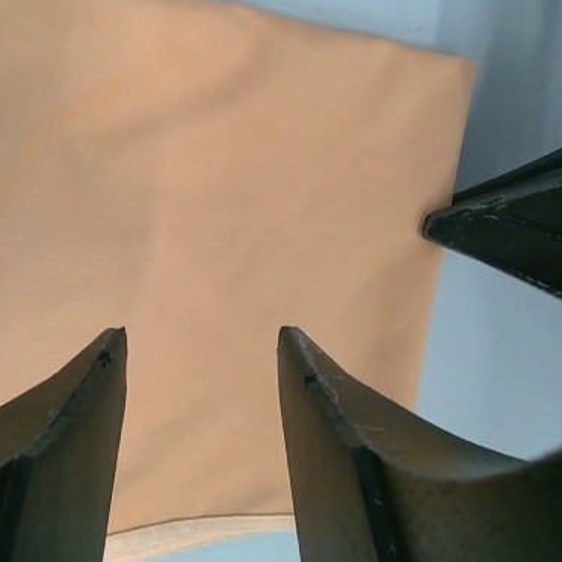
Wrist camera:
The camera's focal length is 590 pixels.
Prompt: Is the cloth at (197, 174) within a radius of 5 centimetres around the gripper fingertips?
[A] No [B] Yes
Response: [A] No

